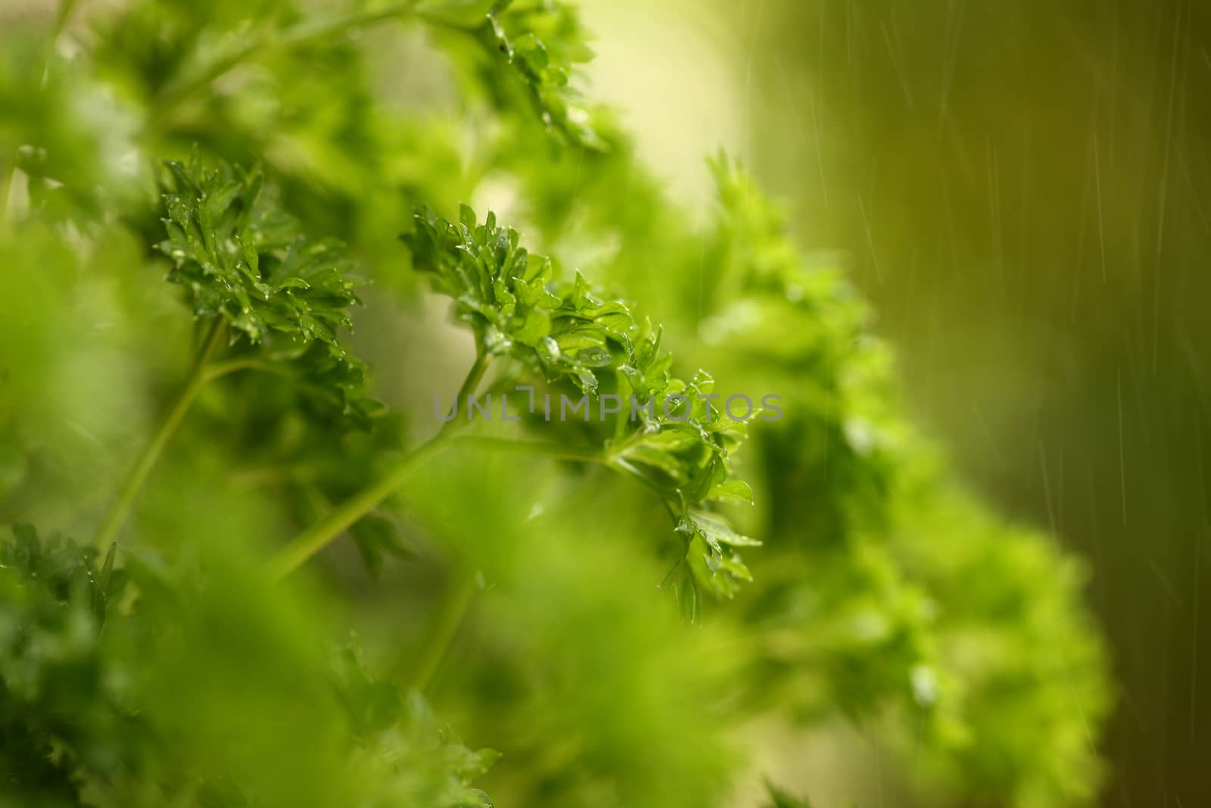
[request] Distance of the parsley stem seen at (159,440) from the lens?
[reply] 148 mm.
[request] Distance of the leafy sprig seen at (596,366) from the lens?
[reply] 133 mm.
